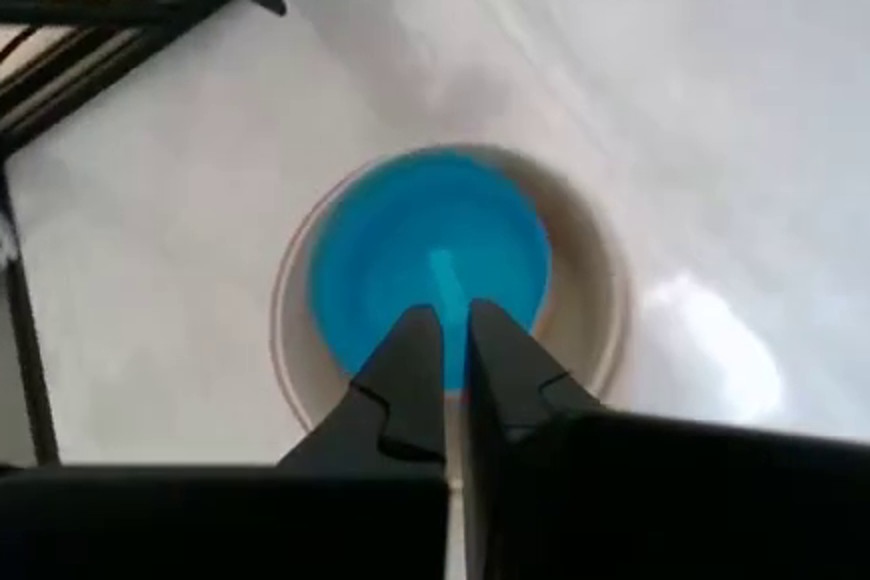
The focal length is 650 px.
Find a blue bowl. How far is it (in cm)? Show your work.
Location: (435, 239)
Edge pixels: (332, 351), (517, 187)
Size in the image = √((517 - 332)² + (351 - 187)²) = 247 px
Physical size ≈ 11.7 cm
Depth = focal length · physical size / size in the image = 650 · 11.7 / 247 = 30.8 cm
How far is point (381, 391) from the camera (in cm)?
7.5
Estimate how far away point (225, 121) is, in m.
0.523
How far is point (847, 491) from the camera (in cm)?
4.4
